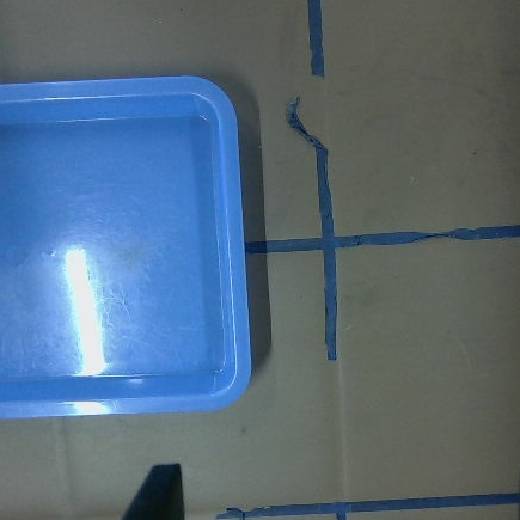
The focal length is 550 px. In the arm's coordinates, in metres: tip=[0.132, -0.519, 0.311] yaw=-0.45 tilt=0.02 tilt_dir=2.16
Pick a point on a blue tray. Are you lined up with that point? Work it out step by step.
Blue tray: pixel (85, 276)
Going straight down, the gripper lands at: (328, 311)
Error right in the picture ≈ -0.205 m
Error up in the picture ≈ 0.034 m
Picture right, in the arm's axes = (cos(yaw), sin(yaw)) = (cos(-0.45), sin(-0.45)) = (0.900, -0.435)
Picture up, in the arm's axes = (-sin(yaw), cos(yaw)) = (0.435, 0.900)
Move = error right × picture right + error up × picture up = -0.205 × (0.900, -0.435) + 0.034 × (0.435, 0.900) = (-0.170, 0.120) m
Target = tip + move = (0.132, -0.519) + (-0.170, 0.120) = (-0.038, -0.399) m
Length of the move = √((-0.170)² + 0.120²) = 0.208 m
Lined up (within 0.02 m)? 0.208 ≥ 0.02, so no
